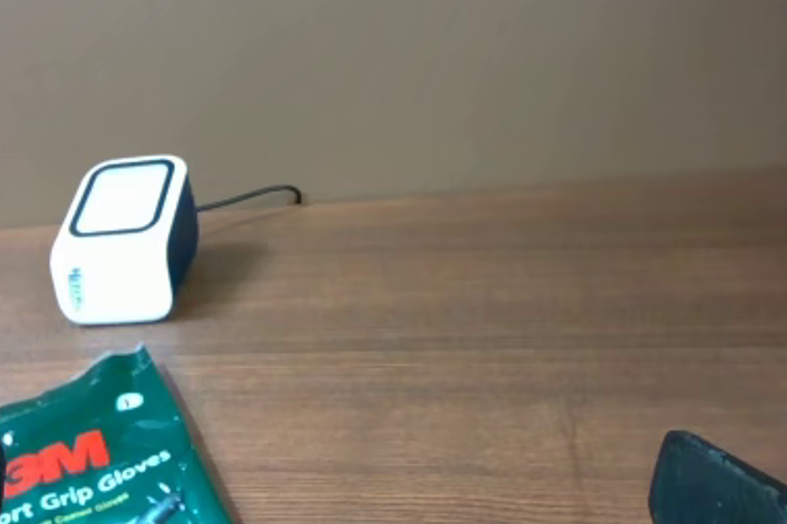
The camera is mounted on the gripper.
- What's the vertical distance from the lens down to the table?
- The camera is at 10.3 in.
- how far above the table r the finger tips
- The drop is 7.5 in.
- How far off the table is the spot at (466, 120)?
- It's 2.7 in up.
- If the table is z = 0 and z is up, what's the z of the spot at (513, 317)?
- It's 0.0 in up.
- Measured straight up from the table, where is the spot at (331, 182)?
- It's 0.8 in up.
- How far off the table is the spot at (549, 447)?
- Its height is 0.0 in.
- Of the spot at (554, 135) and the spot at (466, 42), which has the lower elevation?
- The spot at (554, 135) is lower.
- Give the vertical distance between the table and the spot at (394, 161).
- Its height is 1.4 in.
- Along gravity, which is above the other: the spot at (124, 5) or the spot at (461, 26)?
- The spot at (124, 5) is higher.
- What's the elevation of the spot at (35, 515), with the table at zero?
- It's 0.8 in up.
